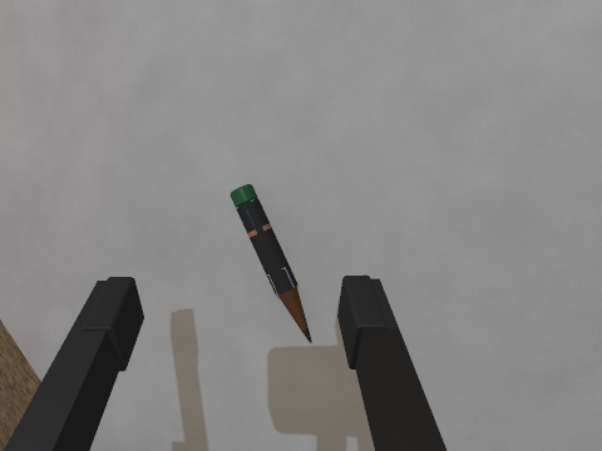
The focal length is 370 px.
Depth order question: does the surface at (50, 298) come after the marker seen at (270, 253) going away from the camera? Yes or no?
yes

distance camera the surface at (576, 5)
Roughly 15.5 centimeters.

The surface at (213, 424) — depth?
Depth: 21.9 centimeters.

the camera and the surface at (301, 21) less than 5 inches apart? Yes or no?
no

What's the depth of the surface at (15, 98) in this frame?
Around 22.8 centimeters.

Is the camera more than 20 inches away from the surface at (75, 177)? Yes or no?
no

